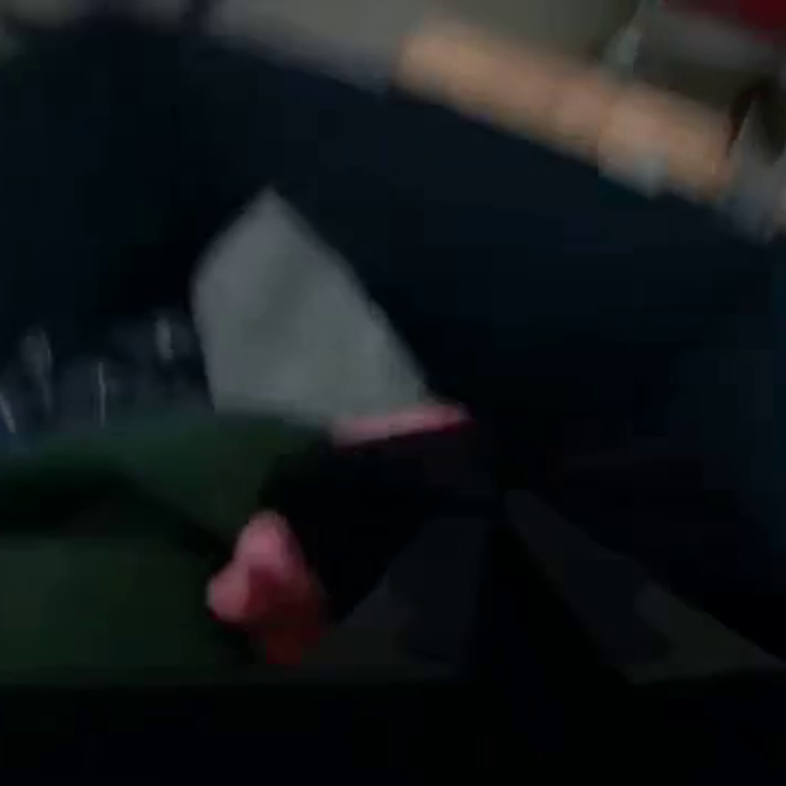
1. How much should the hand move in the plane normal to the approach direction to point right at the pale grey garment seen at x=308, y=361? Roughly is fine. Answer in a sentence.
Go 6 centimetres to the left and 3 centimetres down.
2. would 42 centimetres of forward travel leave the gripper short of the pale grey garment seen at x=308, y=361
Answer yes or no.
no
